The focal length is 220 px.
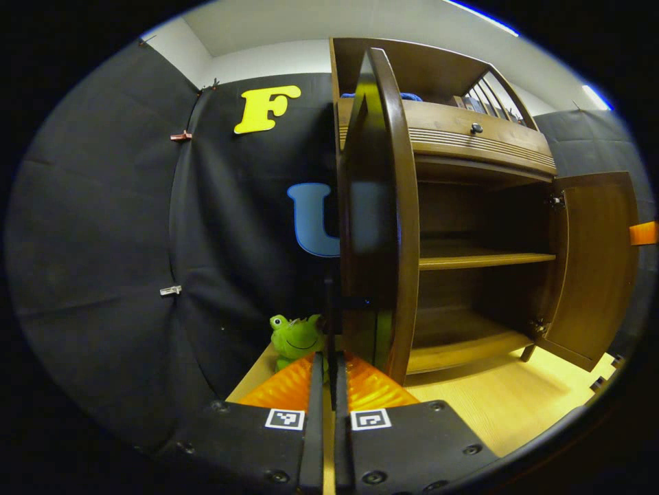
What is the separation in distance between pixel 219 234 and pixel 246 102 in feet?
2.34

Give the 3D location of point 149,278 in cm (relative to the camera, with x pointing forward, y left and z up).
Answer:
(59.6, 65.5, -12.6)

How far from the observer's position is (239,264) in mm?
843

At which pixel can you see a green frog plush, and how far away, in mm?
[294, 336], 512 mm

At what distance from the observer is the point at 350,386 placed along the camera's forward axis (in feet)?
0.27

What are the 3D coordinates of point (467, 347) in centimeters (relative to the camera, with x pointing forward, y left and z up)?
(49.0, -40.9, -33.2)

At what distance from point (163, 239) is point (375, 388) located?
90.7 centimetres

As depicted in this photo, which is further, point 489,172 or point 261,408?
point 489,172

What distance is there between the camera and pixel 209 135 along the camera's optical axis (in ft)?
2.47

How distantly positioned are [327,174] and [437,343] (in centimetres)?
77.8

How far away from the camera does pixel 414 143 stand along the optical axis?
1.149 feet

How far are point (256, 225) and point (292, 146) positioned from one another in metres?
0.39

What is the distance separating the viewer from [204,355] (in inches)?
32.43

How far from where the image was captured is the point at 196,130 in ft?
2.42

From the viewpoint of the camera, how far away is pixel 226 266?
2.751 ft

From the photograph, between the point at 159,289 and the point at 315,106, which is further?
the point at 315,106

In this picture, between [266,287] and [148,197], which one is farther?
[266,287]

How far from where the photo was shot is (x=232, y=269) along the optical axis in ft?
2.76
